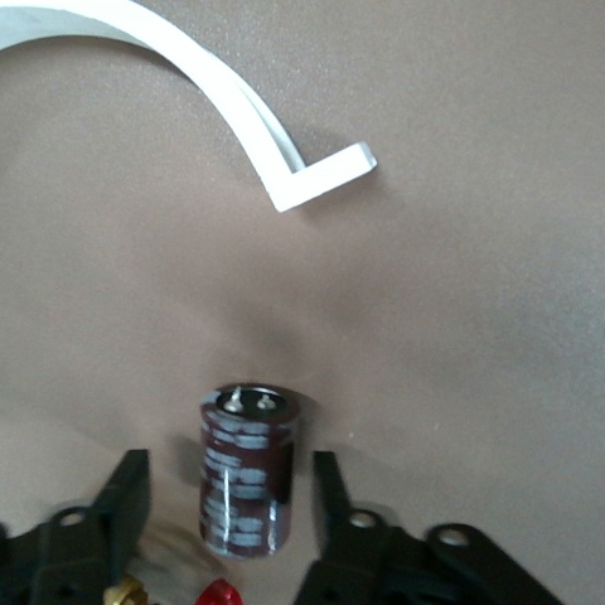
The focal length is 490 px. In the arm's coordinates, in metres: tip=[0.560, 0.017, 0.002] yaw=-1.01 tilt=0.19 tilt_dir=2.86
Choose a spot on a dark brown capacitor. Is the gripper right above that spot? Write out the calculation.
Dark brown capacitor: at (245, 470)
Where the gripper would land: (229, 492)
Error right in the picture: about 0.009 m
Error up in the picture: about 0.019 m
Picture right, in the arm's axes = (cos(yaw), sin(yaw)) = (cos(-1.01), sin(-1.01)) = (0.532, -0.847)
Picture up, in the arm's axes = (-sin(yaw), cos(yaw)) = (0.847, 0.532)
Move = error right * picture right + error up * picture up = 0.009 * (0.532, -0.847) + 0.019 * (0.847, 0.532) = (0.021, 0.002) m
Target = tip + move = (0.560, 0.017) + (0.021, 0.002) = (0.581, 0.019) m
Distance to move = sqrt(0.021^2 + 0.002^2) = 0.021 m
Lined up (within 0.02 m)? 0.021 >= 0.02, so no
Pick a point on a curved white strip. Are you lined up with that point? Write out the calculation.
Curved white strip: at (61, 23)
Where the gripper would land: (229, 492)
Error right in the picture: about -0.041 m
Error up in the picture: about 0.144 m
Picture right, in the arm's axes = (cos(yaw), sin(yaw)) = (cos(-1.01), sin(-1.01)) = (0.532, -0.847)
Picture up, in the arm's axes = (-sin(yaw), cos(yaw)) = (0.847, 0.532)
Move = error right * picture right + error up * picture up = -0.041 * (0.532, -0.847) + 0.144 * (0.847, 0.532) = (0.100, 0.111) m
Target = tip + move = (0.560, 0.017) + (0.100, 0.111) = (0.660, 0.128) m
Distance to move = sqrt(0.100^2 + 0.111^2) = 0.149 m
Lined up (within 0.02 m)? 0.149 >= 0.02, so no
